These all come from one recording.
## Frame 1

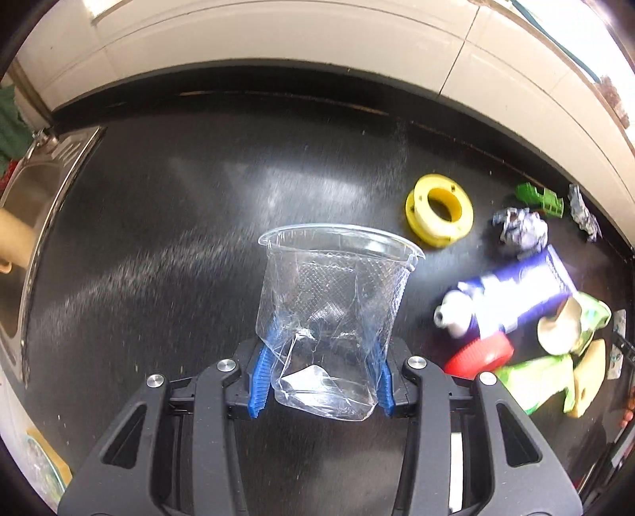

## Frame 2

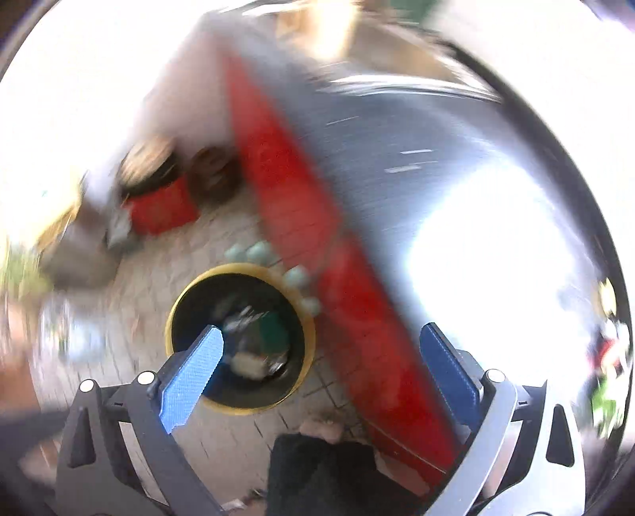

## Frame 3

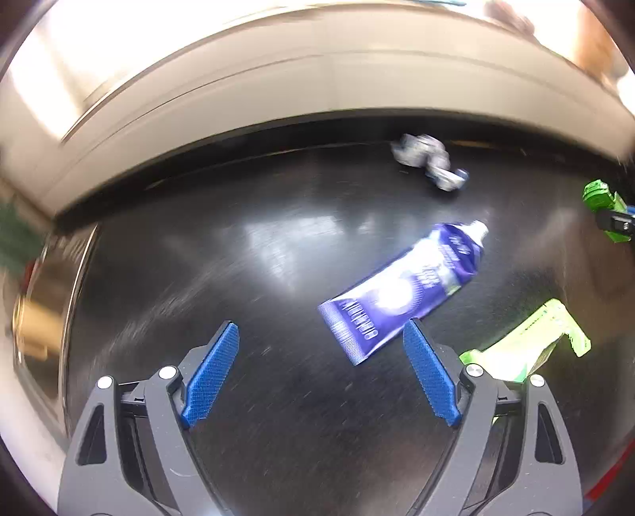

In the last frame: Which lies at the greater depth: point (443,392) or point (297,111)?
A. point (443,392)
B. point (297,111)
B.
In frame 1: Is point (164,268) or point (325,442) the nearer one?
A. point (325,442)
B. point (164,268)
A.
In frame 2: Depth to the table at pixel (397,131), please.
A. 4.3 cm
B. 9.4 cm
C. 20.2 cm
C.
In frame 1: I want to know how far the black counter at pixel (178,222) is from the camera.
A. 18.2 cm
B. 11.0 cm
A.
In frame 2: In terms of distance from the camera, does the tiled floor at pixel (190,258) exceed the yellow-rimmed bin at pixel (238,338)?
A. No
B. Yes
B.
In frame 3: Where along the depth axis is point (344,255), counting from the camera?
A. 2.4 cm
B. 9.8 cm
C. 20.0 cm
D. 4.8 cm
C.
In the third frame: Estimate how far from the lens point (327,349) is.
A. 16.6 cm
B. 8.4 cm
A.
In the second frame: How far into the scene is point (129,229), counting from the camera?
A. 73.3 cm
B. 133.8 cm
A.
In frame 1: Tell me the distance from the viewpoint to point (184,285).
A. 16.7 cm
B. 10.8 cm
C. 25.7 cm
A.
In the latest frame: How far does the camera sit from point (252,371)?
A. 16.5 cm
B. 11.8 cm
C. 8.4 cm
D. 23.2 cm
A.
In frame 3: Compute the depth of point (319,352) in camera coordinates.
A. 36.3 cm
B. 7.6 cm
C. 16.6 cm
C.
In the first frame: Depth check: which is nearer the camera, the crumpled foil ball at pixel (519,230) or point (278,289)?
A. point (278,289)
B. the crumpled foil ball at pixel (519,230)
A.
